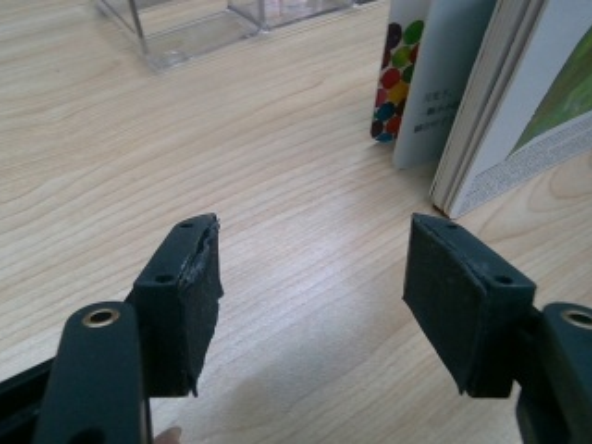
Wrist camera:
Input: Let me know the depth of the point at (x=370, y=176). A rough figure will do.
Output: About 0.18 metres.
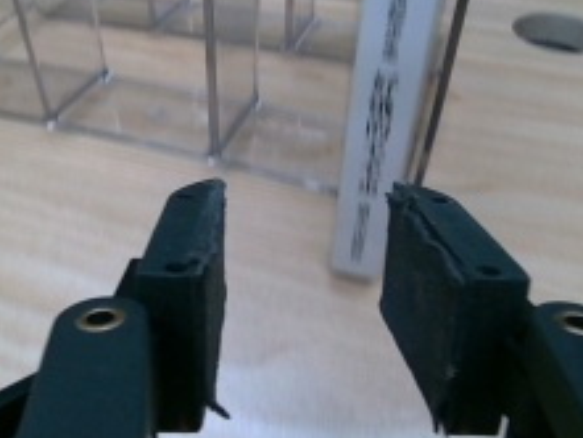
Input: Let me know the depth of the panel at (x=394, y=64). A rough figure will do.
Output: About 0.15 metres.
